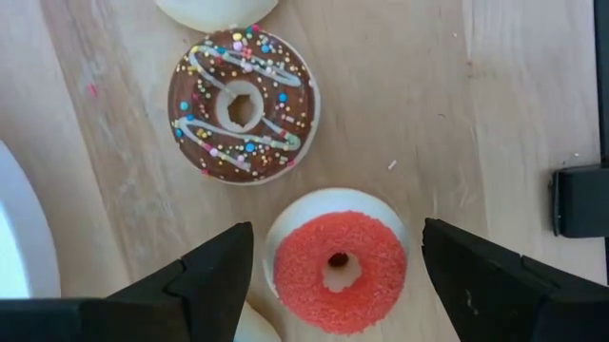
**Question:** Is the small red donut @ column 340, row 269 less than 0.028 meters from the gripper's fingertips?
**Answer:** yes

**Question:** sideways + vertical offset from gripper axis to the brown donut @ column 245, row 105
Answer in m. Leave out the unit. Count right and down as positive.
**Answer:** [-0.030, -0.042]

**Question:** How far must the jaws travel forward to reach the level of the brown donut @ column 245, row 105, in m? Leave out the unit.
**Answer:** 0.006

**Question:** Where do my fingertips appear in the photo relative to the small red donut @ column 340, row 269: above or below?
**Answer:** above

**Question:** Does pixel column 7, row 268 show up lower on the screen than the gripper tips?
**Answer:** yes

